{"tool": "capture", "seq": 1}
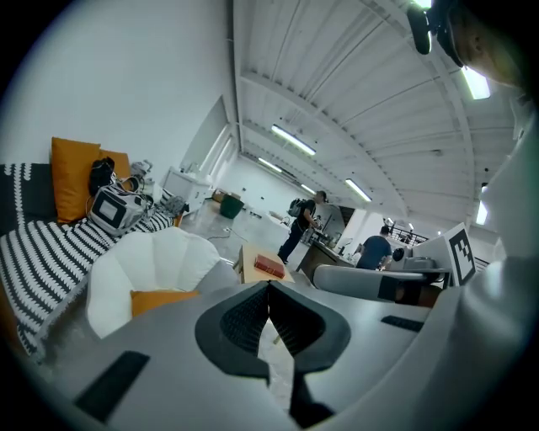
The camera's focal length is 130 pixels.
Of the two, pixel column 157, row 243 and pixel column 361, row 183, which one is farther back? pixel column 361, row 183
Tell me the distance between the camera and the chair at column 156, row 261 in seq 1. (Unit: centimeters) about 58 centimetres
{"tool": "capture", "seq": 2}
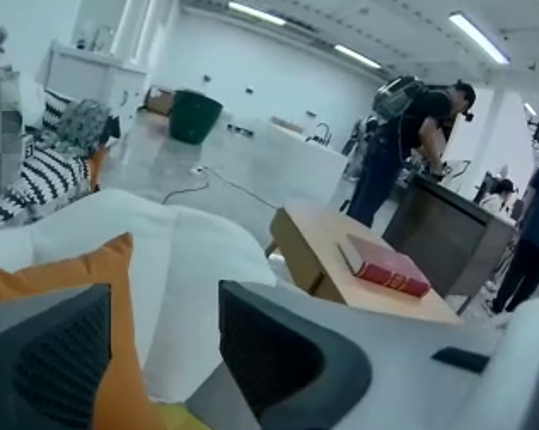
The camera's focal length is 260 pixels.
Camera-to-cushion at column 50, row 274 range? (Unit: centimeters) about 20 centimetres
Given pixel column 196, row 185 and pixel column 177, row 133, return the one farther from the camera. pixel column 177, row 133
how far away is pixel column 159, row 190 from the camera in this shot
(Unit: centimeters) about 171 centimetres
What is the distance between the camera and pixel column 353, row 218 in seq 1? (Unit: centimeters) about 480 centimetres
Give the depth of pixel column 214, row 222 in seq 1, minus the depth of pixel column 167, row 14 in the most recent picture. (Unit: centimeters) -73 centimetres
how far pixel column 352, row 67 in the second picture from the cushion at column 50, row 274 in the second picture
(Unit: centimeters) about 632 centimetres
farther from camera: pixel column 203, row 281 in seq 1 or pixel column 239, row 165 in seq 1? pixel column 239, row 165 in seq 1
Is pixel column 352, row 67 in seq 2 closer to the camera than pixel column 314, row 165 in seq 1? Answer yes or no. no
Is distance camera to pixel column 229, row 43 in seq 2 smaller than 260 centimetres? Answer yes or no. no
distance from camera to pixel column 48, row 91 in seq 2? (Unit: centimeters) about 71 centimetres
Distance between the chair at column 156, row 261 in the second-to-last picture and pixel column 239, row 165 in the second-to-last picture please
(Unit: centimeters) about 468 centimetres
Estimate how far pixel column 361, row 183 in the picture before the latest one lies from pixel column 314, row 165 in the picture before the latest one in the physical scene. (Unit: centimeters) about 161 centimetres
